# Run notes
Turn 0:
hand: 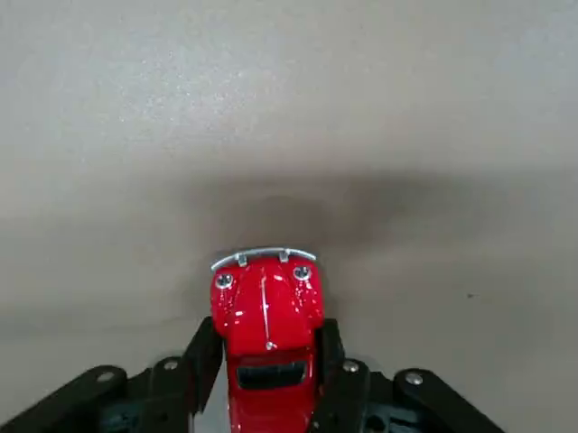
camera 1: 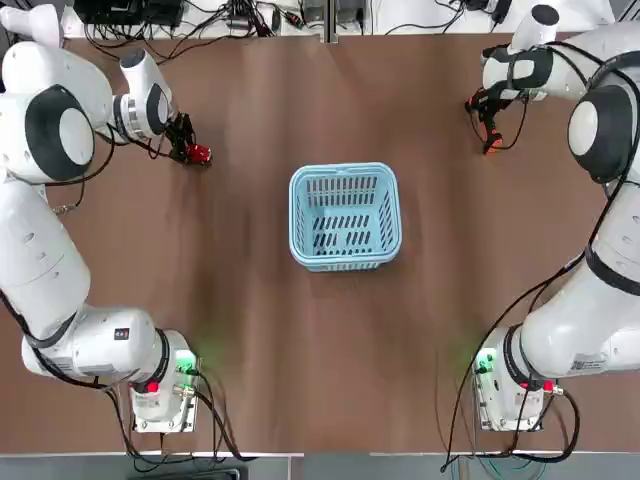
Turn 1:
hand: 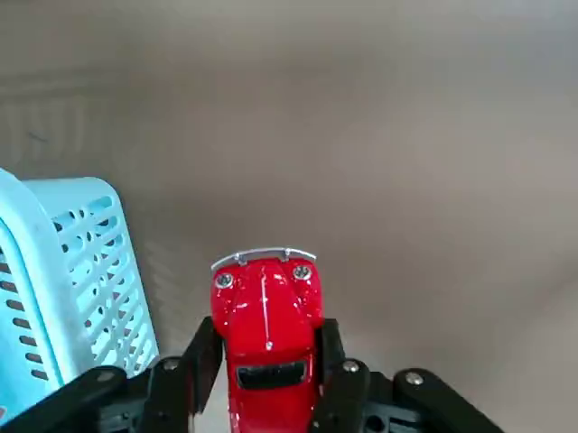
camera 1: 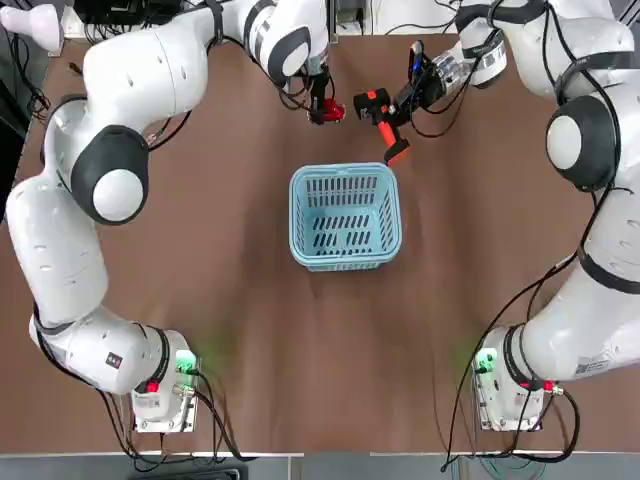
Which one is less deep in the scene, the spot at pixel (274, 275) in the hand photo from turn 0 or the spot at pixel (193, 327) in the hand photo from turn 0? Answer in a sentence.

The closer one is the spot at pixel (274, 275) in the hand photo from turn 0.

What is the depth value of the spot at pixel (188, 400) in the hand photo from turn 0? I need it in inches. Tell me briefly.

Around 3.7 inches.

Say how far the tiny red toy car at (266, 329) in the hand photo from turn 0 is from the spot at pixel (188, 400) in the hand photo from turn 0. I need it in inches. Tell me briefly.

Looks like 1.6 inches.

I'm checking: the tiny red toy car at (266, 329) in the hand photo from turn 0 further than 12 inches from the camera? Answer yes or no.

No.

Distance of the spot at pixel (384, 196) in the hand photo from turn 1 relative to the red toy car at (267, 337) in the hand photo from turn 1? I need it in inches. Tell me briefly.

Roughly 10.3 inches in a straight line.

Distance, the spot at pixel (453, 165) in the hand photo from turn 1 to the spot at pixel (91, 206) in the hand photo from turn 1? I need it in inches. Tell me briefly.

About 13.3 inches.

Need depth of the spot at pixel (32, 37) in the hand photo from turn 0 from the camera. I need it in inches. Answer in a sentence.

The camera is 5.5 inches from the spot at pixel (32, 37) in the hand photo from turn 0.

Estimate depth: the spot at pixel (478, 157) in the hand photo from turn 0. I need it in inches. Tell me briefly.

Close to 5.7 inches.

